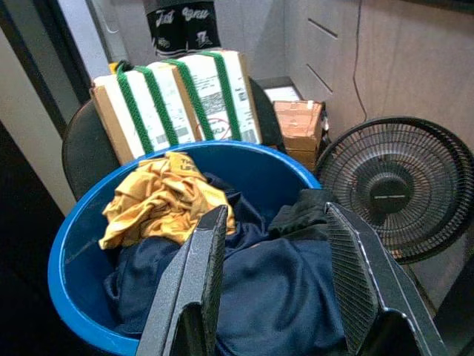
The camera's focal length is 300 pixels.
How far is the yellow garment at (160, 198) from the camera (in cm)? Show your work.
Actual size ≈ 14.1 cm
Opposite edges: (110, 202), (224, 194)
Size in the image = √((224 - 110)² + (202 - 194)²) = 114 px
Distance from the camera = focal length × actual size / size in the image = 300 × 14.1 / 114 = 37.1 cm
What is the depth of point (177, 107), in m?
0.456
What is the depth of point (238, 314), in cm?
21.2
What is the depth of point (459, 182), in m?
0.591
